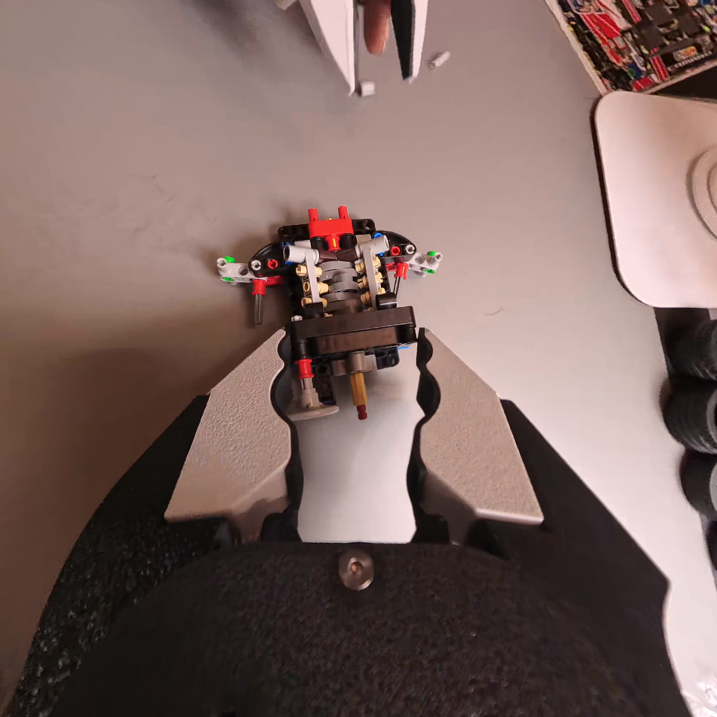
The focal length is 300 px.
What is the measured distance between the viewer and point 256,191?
0.593 feet

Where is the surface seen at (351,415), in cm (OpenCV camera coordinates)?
(-0.4, 3.2, 17.2)

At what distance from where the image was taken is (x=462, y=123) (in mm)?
209

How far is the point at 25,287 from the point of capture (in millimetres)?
155

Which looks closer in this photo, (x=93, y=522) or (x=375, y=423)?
(x=93, y=522)

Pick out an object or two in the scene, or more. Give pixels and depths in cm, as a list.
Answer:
- sticker sheet [640,39]: 24.6 cm
- lego model [337,279]: 14.8 cm

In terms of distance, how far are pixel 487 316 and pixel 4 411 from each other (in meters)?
0.264

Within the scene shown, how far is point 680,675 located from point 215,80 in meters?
0.459

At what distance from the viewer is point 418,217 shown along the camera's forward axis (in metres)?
0.195

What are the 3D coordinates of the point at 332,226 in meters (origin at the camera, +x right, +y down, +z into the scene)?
(-0.013, -0.068, 0.154)

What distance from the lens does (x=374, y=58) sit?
0.206 metres

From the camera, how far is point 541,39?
230mm

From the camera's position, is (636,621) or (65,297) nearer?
(636,621)

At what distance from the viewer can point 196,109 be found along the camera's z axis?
182 millimetres

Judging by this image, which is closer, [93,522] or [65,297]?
[93,522]

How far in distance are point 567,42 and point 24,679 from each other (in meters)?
0.491

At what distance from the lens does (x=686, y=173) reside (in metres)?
0.229

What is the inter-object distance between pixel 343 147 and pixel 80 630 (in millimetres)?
233
